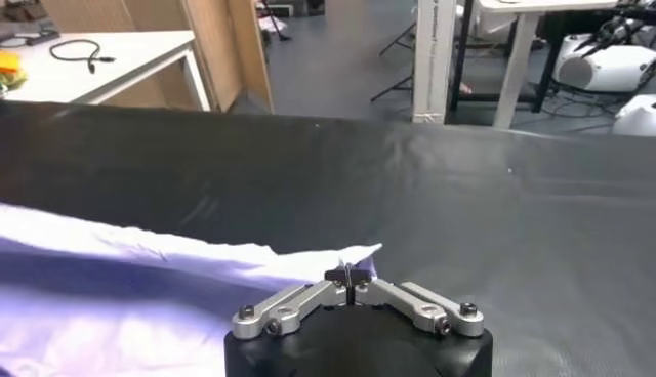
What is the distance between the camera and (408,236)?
353mm

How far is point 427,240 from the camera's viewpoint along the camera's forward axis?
13.67 inches

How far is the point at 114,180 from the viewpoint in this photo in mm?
480

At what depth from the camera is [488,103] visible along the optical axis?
88.01 inches

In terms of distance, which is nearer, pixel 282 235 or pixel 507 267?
pixel 507 267

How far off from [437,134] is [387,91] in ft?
6.451

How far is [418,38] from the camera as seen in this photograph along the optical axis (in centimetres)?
108.1

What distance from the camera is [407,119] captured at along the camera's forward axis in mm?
2181

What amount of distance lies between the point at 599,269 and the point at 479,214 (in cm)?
11.3

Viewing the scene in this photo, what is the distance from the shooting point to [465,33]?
1988 mm

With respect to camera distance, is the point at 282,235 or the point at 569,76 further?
the point at 569,76

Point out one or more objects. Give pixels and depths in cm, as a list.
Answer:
- shirt [154, 287]: 30.6 cm

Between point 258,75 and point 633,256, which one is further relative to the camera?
point 258,75

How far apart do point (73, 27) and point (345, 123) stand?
2457mm

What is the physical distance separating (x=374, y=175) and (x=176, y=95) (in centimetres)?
220.7

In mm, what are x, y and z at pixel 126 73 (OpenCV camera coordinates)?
(-567, -337, 932)

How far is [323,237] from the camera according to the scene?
364 millimetres

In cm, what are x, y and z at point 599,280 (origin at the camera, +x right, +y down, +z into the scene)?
(23.7, 7.6, 29.4)
